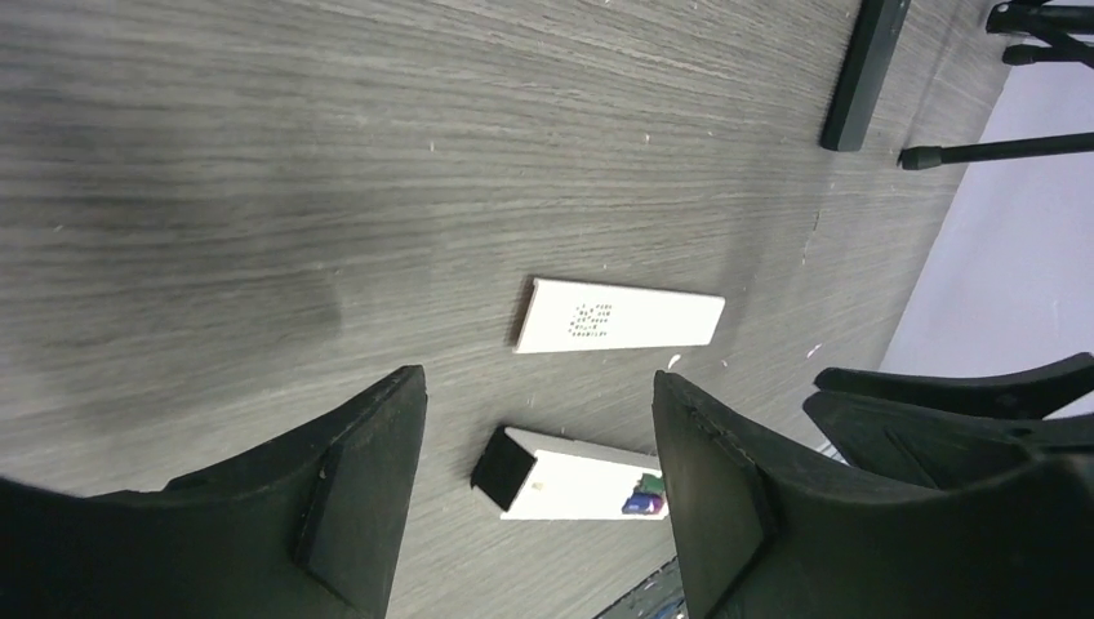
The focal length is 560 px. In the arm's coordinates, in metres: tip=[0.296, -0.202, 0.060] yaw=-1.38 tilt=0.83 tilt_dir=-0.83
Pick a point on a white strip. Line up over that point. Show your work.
White strip: at (586, 316)
Going straight down, the gripper lands at: (436, 319)
Error right in the image ≈ 0.065 m
Error up in the image ≈ -0.020 m
Image right, in the arm's axes = (cos(yaw), sin(yaw)) = (cos(-1.38), sin(-1.38)) = (0.190, -0.982)
Image up, in the arm's axes = (-sin(yaw), cos(yaw)) = (0.982, 0.190)
Move = error right · image right + error up · image up = 0.065 · (0.190, -0.982) + (-0.020) · (0.982, 0.190) = (-0.007, -0.068) m
Goal = tip + move = (0.296, -0.202) + (-0.007, -0.068) = (0.289, -0.270) m
Length of the move = √((-0.007)² + (-0.068)²) = 0.068 m
Lined up to begin with (within 0.02 m)? 0.068 ≥ 0.02, so no
